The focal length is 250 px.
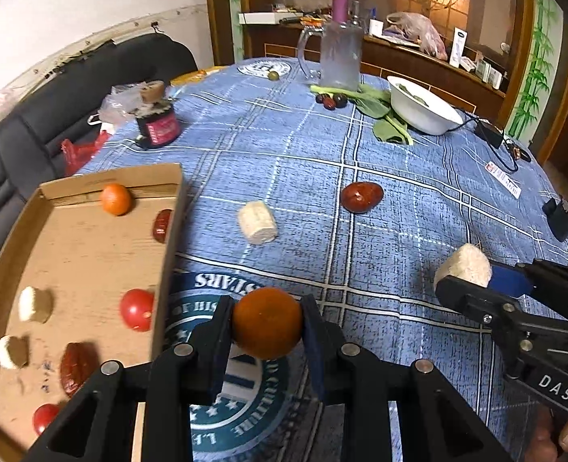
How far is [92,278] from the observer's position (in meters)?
0.166

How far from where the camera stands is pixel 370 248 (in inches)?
8.24

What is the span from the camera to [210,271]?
0.191 metres

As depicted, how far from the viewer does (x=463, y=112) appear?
1.485ft

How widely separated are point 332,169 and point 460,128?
1.240 ft

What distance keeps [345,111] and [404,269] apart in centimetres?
29.6

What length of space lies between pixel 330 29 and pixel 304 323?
0.456 m

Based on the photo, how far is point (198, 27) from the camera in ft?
3.651

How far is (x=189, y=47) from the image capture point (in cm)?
113.0

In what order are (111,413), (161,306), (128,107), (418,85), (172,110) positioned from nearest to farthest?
(111,413)
(161,306)
(172,110)
(418,85)
(128,107)

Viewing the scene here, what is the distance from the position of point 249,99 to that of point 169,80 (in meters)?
0.939

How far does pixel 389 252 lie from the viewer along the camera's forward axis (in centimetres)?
20.7

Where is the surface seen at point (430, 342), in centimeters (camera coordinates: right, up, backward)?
(11.6, -8.5, -15.6)

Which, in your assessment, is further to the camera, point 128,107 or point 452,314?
point 128,107

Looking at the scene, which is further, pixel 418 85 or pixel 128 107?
pixel 128 107

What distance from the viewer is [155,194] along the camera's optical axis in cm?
23.2

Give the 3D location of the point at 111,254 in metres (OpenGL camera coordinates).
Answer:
(-0.154, -0.020, -0.185)

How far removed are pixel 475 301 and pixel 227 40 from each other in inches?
63.95

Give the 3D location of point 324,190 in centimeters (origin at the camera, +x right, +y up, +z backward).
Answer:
(4.2, 4.2, -25.5)

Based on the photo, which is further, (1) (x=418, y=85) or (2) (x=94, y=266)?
(1) (x=418, y=85)

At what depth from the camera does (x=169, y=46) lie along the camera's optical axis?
0.904 metres

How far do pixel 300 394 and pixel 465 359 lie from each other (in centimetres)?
14.0

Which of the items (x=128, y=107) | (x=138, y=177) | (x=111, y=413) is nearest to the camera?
(x=111, y=413)
